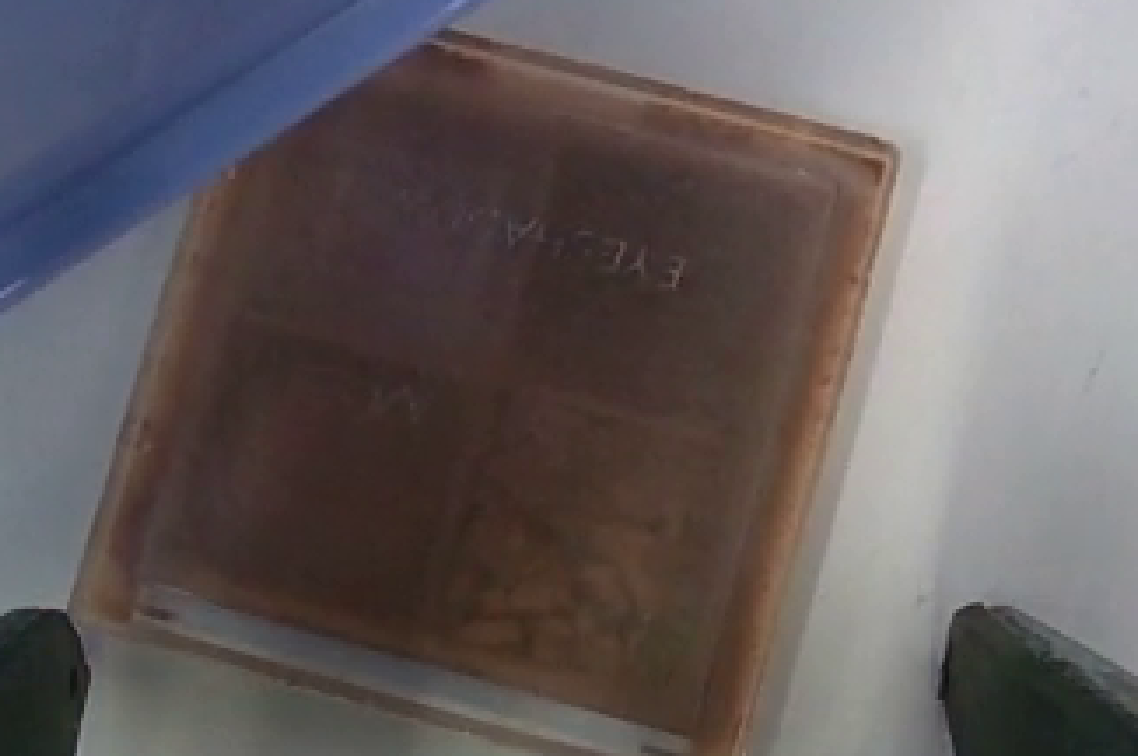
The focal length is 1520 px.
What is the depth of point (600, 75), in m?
0.160
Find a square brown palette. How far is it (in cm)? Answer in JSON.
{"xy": [502, 337], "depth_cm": 15.7}
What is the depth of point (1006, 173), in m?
0.157
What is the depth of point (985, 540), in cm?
15.3
